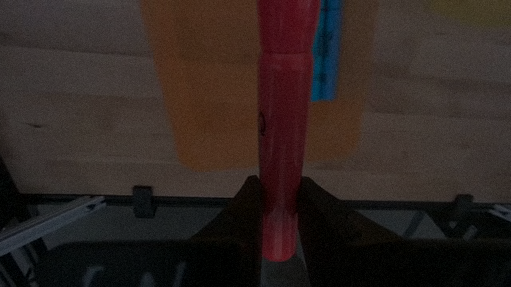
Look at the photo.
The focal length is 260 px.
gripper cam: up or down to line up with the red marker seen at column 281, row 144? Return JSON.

{"value": "up"}

